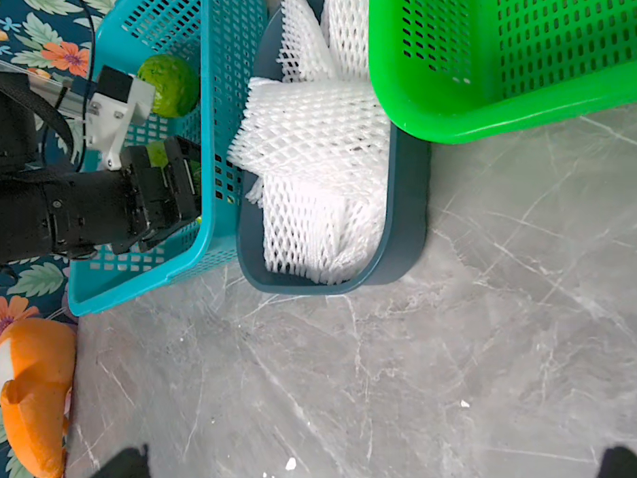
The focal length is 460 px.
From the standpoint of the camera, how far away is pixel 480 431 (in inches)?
11.76

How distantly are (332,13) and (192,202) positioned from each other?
176mm

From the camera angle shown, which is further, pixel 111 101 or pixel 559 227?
pixel 111 101

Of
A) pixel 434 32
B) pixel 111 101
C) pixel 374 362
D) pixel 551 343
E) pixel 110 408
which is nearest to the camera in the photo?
pixel 551 343

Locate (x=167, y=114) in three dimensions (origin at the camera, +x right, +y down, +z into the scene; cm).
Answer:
(-18.3, -14.6, 58.0)

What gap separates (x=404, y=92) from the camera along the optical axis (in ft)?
0.860

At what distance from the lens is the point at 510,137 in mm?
309

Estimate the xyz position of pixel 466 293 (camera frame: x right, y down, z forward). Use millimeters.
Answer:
(107, 35, 317)

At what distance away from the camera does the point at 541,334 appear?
0.913ft

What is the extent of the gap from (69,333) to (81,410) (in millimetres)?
111

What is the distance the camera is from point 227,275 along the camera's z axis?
1.709ft

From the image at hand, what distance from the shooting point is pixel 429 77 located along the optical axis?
0.285 meters

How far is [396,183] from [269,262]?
0.143 m

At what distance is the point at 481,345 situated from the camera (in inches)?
11.99

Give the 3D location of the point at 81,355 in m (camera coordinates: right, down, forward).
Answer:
(-0.366, 0.168, 0.767)

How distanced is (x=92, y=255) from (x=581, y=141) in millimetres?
360

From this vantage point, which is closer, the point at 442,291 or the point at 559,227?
the point at 559,227

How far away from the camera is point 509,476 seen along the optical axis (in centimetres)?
28.3

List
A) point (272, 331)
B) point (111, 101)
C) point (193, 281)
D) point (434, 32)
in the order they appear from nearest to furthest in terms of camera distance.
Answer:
point (434, 32) < point (111, 101) < point (272, 331) < point (193, 281)

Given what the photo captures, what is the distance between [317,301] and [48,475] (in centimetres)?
53.5

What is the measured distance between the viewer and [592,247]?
26.3 cm

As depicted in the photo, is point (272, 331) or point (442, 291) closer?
point (442, 291)

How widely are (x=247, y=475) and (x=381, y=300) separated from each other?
0.215m
